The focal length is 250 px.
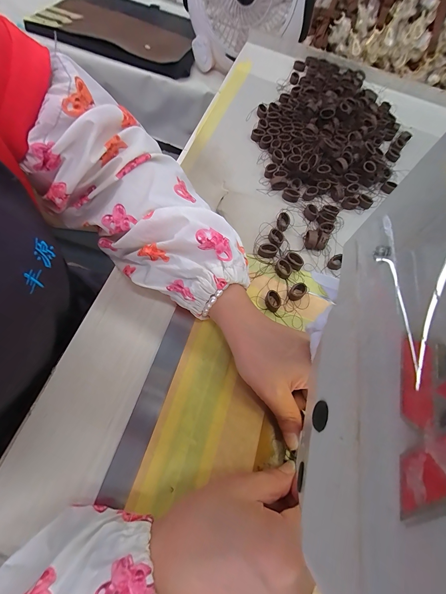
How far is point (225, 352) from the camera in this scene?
0.236 metres

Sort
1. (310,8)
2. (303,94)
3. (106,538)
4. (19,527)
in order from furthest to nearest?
(310,8) > (303,94) > (19,527) > (106,538)

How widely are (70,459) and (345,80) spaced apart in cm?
68.1

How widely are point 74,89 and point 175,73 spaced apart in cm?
51.5

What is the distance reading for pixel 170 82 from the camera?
54.7 centimetres

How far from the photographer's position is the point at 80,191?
8.85 inches

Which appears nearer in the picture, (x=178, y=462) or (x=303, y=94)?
(x=178, y=462)

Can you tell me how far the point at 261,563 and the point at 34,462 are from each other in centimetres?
17.1

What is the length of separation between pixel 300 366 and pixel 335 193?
0.862 feet

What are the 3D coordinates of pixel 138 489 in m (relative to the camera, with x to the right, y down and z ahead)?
(-0.062, 0.142, 0.185)

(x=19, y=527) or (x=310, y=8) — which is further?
(x=310, y=8)

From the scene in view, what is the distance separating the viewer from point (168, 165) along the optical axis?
230mm

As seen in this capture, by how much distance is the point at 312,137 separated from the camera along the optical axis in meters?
0.374

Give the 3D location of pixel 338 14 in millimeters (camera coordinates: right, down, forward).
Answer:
(316, -771, 686)

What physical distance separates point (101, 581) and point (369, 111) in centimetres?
61.5

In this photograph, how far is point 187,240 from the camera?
0.193 meters

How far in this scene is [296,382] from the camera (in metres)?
0.189

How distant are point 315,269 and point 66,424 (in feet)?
0.910

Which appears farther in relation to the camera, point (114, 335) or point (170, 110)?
point (170, 110)

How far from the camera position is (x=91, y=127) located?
0.586 feet

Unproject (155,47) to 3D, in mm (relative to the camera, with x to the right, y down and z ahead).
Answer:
(-154, -569, 572)

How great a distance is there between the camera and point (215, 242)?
194mm

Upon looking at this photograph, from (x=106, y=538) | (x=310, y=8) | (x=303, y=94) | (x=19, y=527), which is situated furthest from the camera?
(x=310, y=8)
